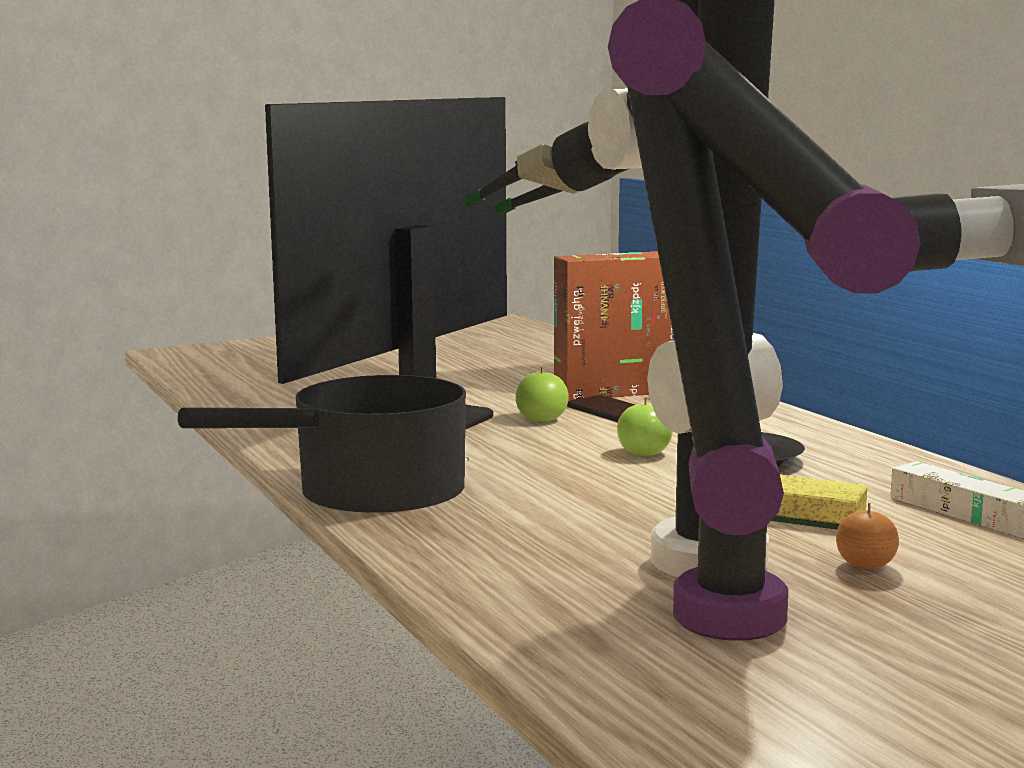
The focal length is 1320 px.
* **deeper object, the monitor @ column 384, row 230 vs the sponge @ column 819, row 501:** the monitor
* **the box @ column 608, row 322 distance to camera:** 199 cm
* **the pot @ column 367, row 444 distance from viewpoint:** 147 cm
